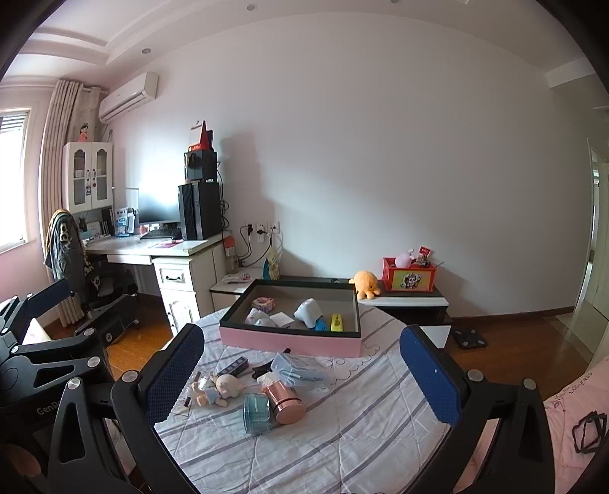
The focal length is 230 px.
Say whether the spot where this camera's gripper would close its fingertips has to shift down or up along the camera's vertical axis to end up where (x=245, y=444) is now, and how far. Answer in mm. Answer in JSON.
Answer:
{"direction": "down", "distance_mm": 208}

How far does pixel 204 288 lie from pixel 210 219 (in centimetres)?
45.3

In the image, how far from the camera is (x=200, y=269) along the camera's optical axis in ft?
4.330

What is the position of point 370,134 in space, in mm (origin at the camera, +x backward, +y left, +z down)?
(-1365, -474, -844)

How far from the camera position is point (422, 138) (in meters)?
1.302

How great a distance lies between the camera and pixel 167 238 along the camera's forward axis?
151.5 centimetres

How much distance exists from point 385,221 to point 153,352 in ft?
6.189

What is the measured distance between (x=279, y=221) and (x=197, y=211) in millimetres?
567

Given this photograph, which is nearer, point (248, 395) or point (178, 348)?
point (178, 348)

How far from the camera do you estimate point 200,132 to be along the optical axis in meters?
1.282

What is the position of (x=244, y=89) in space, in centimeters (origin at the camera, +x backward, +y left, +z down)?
(-139.5, 42.3, -129.1)

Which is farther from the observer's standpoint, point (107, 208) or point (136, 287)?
point (107, 208)

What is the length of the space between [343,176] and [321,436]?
4.854 ft

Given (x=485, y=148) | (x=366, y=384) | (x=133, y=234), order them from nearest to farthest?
(x=366, y=384), (x=485, y=148), (x=133, y=234)

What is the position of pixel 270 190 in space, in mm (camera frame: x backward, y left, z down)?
(-1576, 206, -482)

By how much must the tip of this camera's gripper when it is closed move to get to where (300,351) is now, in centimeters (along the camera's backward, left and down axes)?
(-30.1, 0.1, 14.1)

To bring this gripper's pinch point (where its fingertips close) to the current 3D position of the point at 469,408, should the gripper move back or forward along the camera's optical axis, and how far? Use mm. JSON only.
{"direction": "back", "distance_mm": 84}

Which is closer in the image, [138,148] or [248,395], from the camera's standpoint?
[248,395]

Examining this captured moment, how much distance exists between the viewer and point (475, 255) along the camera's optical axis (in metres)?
1.433

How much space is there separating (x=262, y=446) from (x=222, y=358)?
0.701 feet

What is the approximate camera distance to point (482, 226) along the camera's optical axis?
4.490ft

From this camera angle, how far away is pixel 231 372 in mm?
361

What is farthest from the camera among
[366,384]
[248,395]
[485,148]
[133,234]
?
[133,234]

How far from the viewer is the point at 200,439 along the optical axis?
0.756 feet

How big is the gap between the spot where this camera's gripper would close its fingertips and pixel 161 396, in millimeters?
85

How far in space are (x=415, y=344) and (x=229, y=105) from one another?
6.277 feet

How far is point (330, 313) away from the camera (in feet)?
1.904
